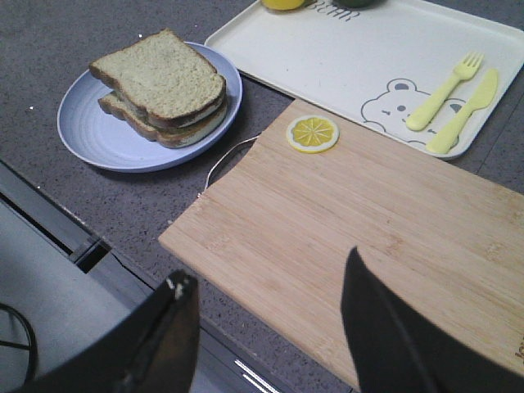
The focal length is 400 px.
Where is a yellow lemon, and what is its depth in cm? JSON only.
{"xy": [312, 133], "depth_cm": 44.8}
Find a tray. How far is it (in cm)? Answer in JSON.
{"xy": [366, 65], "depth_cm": 53.4}
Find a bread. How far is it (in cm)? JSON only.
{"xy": [168, 83], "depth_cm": 46.5}
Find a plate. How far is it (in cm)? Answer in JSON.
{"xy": [99, 138], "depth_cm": 49.8}
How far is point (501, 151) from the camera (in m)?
0.44
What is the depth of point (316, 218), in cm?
38.7
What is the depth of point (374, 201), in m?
0.39
